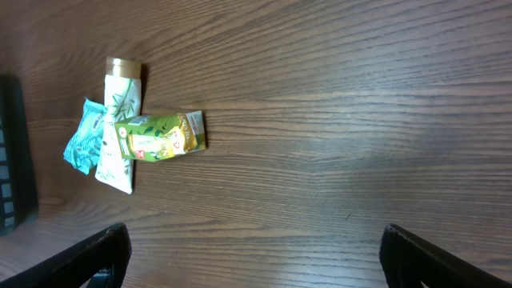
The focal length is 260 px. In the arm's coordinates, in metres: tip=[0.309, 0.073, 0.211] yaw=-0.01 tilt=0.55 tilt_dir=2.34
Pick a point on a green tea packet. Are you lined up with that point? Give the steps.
Green tea packet: at (157, 137)
Going straight down, the gripper lands at: (331, 165)
Error right in the picture ≈ -0.217 m
Error up in the picture ≈ 0.031 m
Picture right, in the arm's axes = (cos(yaw), sin(yaw)) = (cos(-0.01), sin(-0.01)) = (1.000, -0.010)
Picture up, in the arm's axes = (-sin(yaw), cos(yaw)) = (0.010, 1.000)
Move = error right · picture right + error up · picture up = -0.217 · (1.000, -0.010) + 0.031 · (0.010, 1.000) = (-0.217, 0.033) m
Goal = tip + move = (0.309, 0.073) + (-0.217, 0.033) = (0.092, 0.106) m
Distance to move = √((-0.217)² + 0.033²) = 0.219 m
Lined up (within 0.02 m)? 0.219 ≥ 0.02, so no
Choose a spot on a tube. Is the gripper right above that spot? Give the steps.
Tube: at (114, 171)
Going straight down, the gripper lands at: (331, 165)
Error right in the picture ≈ -0.340 m
Error up in the picture ≈ -0.027 m
Picture right, in the arm's axes = (cos(yaw), sin(yaw)) = (cos(-0.01), sin(-0.01)) = (1.000, -0.010)
Picture up, in the arm's axes = (-sin(yaw), cos(yaw)) = (0.010, 1.000)
Move = error right · picture right + error up · picture up = -0.340 · (1.000, -0.010) + (-0.027) · (0.010, 1.000) = (-0.340, -0.024) m
Goal = tip + move = (0.309, 0.073) + (-0.340, -0.024) = (-0.031, 0.049) m
Distance to move = √((-0.340)² + (-0.024)²) = 0.341 m
Lined up (within 0.02 m)? 0.341 ≥ 0.02, so no
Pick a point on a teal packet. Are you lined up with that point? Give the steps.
Teal packet: at (84, 145)
Going straight down, the gripper lands at: (331, 165)
Error right in the picture ≈ -0.396 m
Error up in the picture ≈ 0.015 m
Picture right, in the arm's axes = (cos(yaw), sin(yaw)) = (cos(-0.01), sin(-0.01)) = (1.000, -0.010)
Picture up, in the arm's axes = (-sin(yaw), cos(yaw)) = (0.010, 1.000)
Move = error right · picture right + error up · picture up = -0.396 · (1.000, -0.010) + 0.015 · (0.010, 1.000) = (-0.396, 0.019) m
Goal = tip + move = (0.309, 0.073) + (-0.396, 0.019) = (-0.087, 0.092) m
Distance to move = √((-0.396)² + 0.019²) = 0.396 m
Lined up (within 0.02 m)? 0.396 ≥ 0.02, so no
